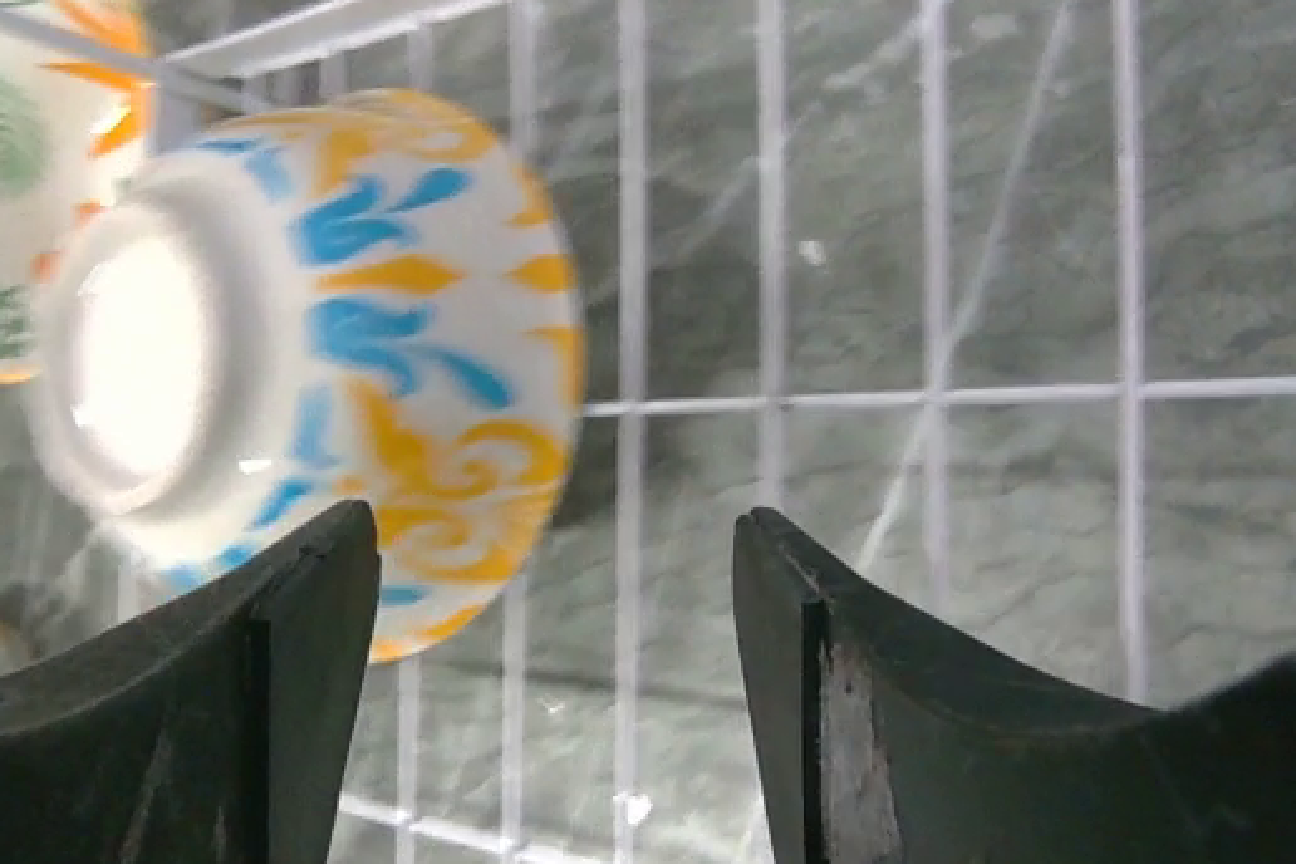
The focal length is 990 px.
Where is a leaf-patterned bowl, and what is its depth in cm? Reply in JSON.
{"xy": [317, 312], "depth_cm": 15.9}
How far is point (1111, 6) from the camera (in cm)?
17.9
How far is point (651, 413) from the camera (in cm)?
22.7
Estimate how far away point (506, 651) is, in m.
0.247
